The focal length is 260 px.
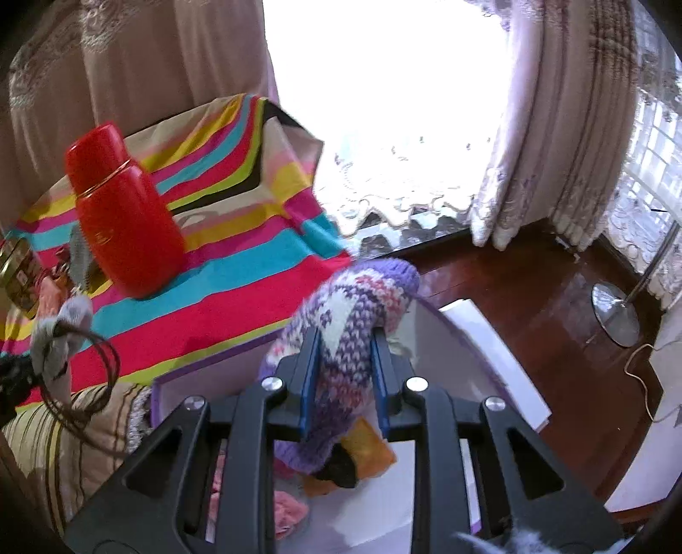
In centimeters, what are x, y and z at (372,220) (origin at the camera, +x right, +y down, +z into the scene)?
(12.6, -20.6, 113.8)

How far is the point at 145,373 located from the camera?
214 millimetres

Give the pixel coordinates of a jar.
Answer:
(16, 273)

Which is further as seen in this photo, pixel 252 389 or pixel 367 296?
pixel 367 296

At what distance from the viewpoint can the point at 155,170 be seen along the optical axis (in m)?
0.527

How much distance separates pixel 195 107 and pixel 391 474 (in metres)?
0.854

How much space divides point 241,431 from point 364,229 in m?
1.141

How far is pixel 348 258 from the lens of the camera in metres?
0.338

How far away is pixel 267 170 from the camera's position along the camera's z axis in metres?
0.387

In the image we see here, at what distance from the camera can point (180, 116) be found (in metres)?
0.496

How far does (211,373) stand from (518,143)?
102.3 cm

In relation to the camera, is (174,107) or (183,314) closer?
(183,314)

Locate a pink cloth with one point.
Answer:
(290, 511)

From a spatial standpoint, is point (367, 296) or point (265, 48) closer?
point (367, 296)

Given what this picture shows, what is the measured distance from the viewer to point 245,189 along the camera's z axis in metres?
0.465

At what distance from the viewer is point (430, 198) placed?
1.083 m

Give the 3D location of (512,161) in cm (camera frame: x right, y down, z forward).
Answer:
(60.6, -38.2, 74.8)

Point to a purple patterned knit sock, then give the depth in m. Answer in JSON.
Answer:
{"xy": [349, 298], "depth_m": 0.123}

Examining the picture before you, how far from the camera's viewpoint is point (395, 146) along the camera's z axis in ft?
2.733

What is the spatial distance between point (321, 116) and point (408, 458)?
0.796 m
